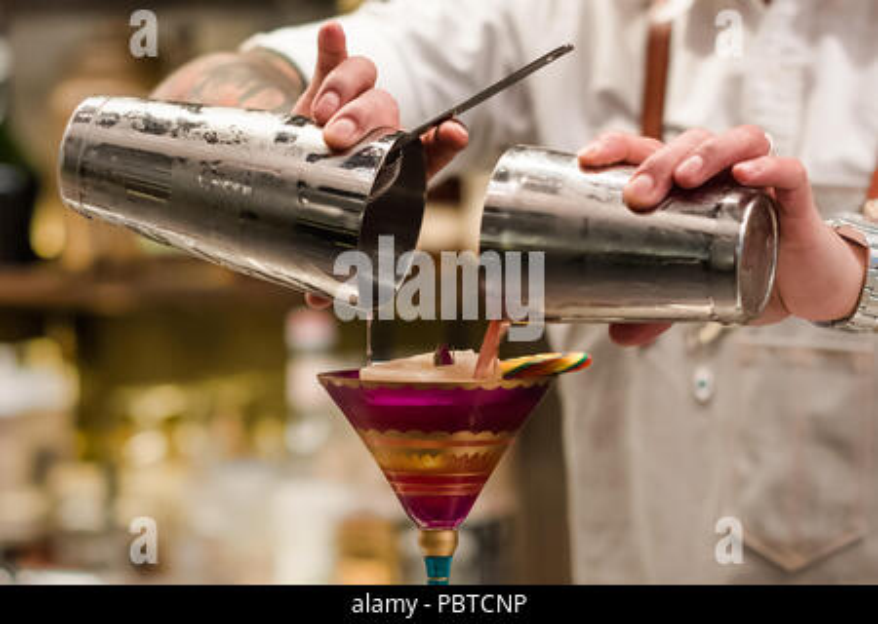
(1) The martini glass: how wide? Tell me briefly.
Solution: About 9.6 centimeters, judging by the image.
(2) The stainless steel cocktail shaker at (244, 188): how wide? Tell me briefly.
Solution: Just about 7.5 centimeters.
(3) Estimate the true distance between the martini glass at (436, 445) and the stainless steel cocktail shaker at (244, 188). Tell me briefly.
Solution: Around 15.3 centimeters.
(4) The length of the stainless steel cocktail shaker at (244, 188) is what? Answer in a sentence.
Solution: I'd say 17.8 centimeters.
